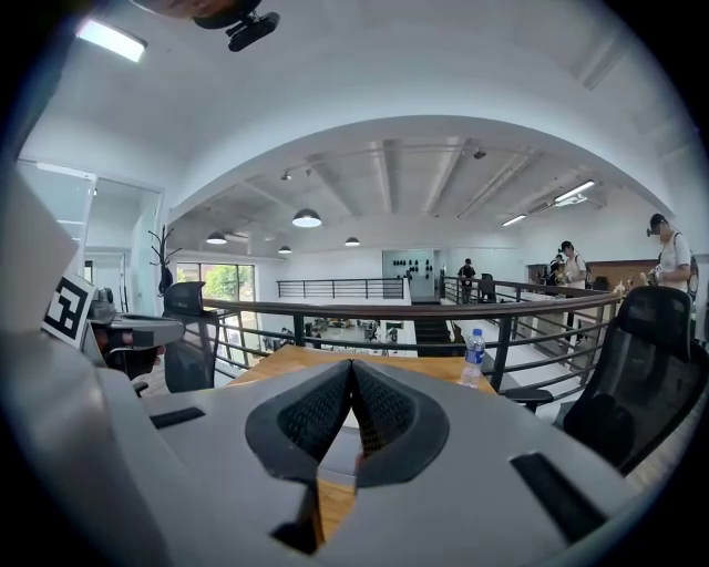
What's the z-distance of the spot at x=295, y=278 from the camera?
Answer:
693.2 centimeters
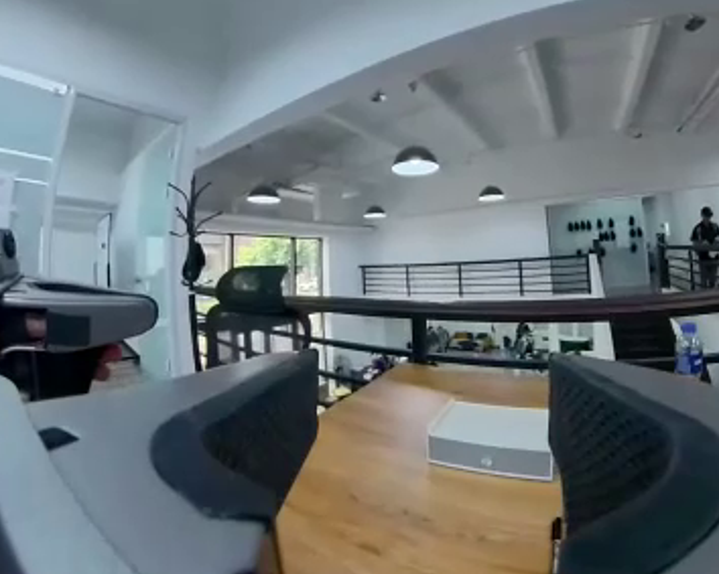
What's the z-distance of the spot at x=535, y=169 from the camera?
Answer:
505.0 centimeters
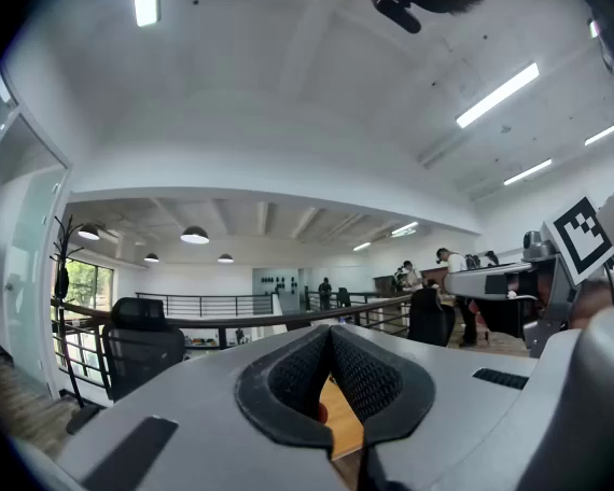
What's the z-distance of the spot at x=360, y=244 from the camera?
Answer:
665.6 centimeters
